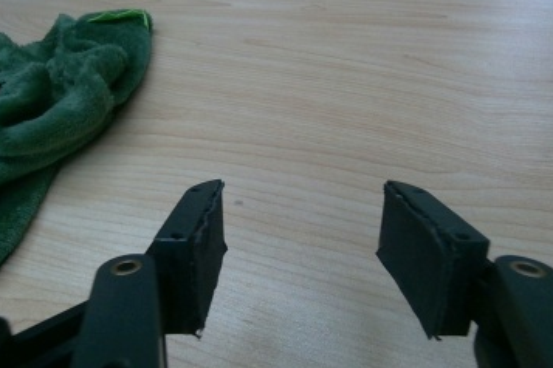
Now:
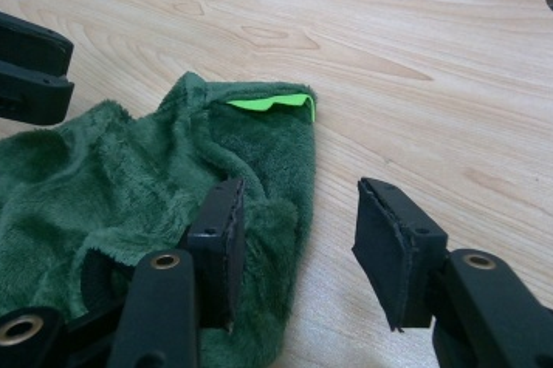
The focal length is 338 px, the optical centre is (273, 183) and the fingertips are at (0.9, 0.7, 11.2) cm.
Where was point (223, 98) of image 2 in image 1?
[83, 19]
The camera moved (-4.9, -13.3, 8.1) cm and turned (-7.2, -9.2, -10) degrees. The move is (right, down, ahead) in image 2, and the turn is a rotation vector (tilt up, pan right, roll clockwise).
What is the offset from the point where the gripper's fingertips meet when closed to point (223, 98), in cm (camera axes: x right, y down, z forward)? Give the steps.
In image 1: (83, 19)
Lens distortion: small
Corrected for the turn = (83, 19) rotated by (7.2, 9.2, 10) degrees = (172, -50)
Shift in y = -50 − 98 = -148 px
Pixels from centre = -50 − 183 = -233 px
Depth = (focal length × move down − pixels from centre × move ahead) ÷ shift = (338 × (-13.3) − (-233) × 8.1) ÷ (-148) = (-4495.4 − (-1887.3)) ÷ (-148) = -2608.1 ÷ (-148) = 17.6 cm
Right of the camera = (x − centre x) × depth ÷ focal length = (223 − 273) × 17.6 ÷ 338 = -2.6 cm
Down from the camera = (y − centre y) × depth ÷ focal length = (98 − 183) × 17.6 ÷ 338 = -4.4 cm
From the fingertips = (right, down, depth) − fingertips = (-2.6, -4.4, 17.6) − (0.9, 0.7, 11.2) = (-3.5, -5.1, 6.4) cm
Would the fingertips close on that exact spot? no
